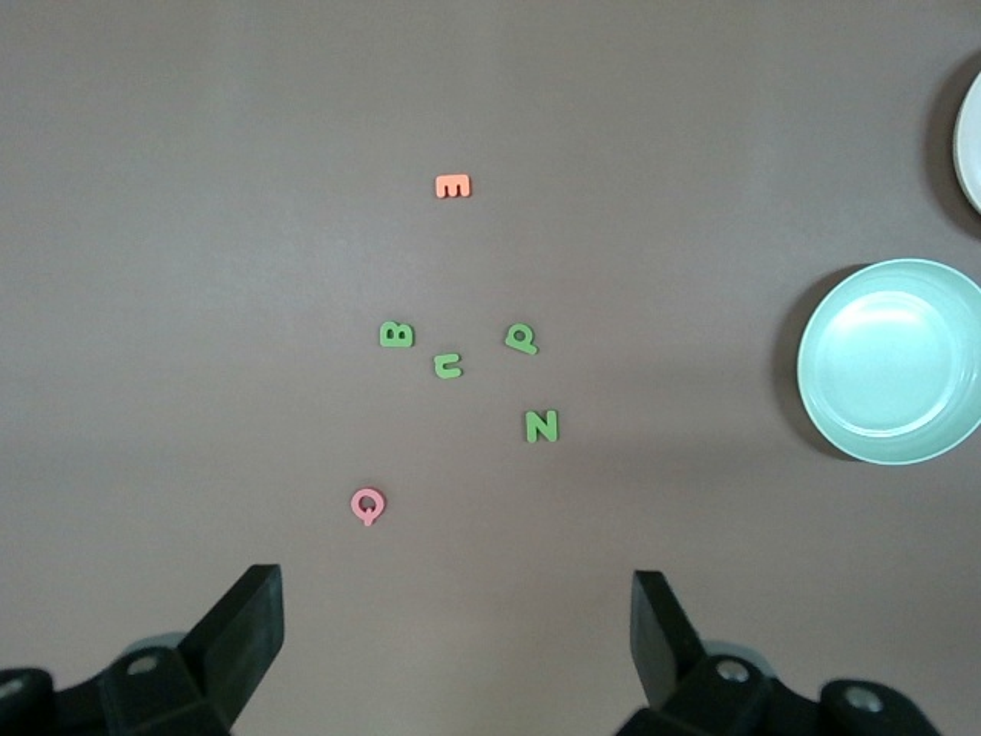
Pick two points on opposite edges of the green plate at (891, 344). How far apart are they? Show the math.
Actual size ~ 19.7 cm
Opposite edges: (889, 261), (889, 463)
Size in the image = 463 - 261 = 202 px
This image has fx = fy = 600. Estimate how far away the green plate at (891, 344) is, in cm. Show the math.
Depth = focal length * actual size / size in the image = 600 * 19.7 / 202 = 58.5 cm
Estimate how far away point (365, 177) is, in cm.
57.5
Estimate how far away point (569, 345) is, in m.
0.591
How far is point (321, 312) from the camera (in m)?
0.589
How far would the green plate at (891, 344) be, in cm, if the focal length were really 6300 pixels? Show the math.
Depth = focal length * actual size / size in the image = 6300 * 19.7 / 202 = 614.4 cm
